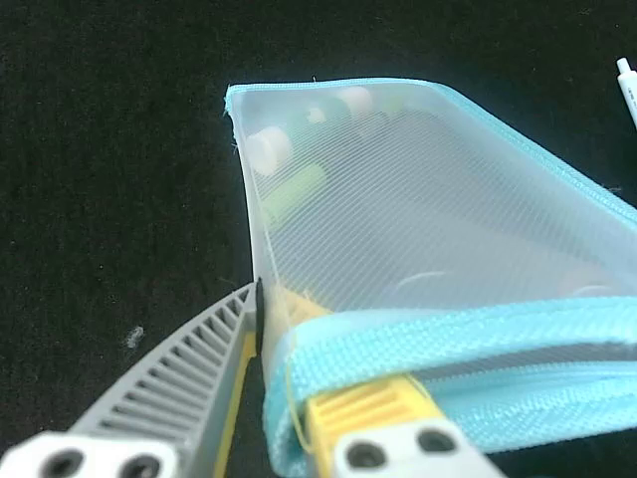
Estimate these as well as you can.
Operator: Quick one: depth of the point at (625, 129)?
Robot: roughly 28.7 cm
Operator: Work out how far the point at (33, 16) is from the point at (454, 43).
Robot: roughly 26.1 cm
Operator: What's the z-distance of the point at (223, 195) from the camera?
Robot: roughly 26.5 cm
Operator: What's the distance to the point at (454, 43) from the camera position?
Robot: roughly 28.9 cm
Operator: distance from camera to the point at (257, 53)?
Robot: roughly 28.0 cm
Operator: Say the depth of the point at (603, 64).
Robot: roughly 29.3 cm
